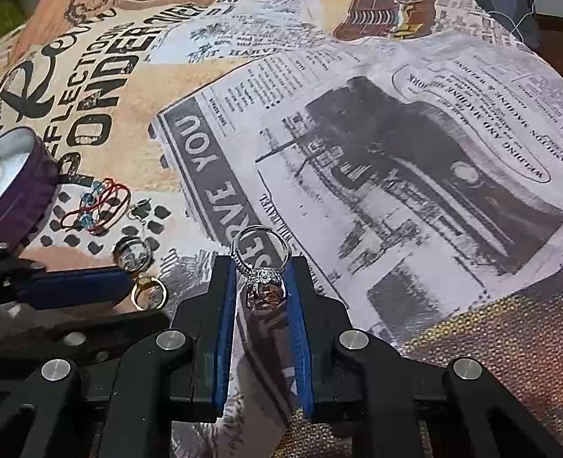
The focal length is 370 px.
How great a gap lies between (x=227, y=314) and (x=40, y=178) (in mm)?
183

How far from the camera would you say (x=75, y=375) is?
67mm

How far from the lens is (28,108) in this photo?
0.867 ft

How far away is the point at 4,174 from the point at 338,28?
327 millimetres

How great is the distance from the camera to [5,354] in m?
0.090

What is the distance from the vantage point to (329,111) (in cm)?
22.0

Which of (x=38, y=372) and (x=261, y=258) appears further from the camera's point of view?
(x=261, y=258)

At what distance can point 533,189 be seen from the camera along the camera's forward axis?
0.136 meters

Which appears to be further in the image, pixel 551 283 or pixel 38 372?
pixel 551 283

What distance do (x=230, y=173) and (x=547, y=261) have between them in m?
0.170

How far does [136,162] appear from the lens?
22.3 centimetres

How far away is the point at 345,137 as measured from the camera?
0.213 m

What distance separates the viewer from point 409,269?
123 millimetres

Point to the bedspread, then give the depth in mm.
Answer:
[386, 152], 179 mm

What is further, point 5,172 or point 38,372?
point 5,172

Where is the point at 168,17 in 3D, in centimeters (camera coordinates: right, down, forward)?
(-12.2, -22.8, 34.5)

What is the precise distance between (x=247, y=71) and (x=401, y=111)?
0.353 ft

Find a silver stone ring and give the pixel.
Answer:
(259, 261)

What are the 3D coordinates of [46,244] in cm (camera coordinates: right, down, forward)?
(-14.3, 1.4, 19.6)
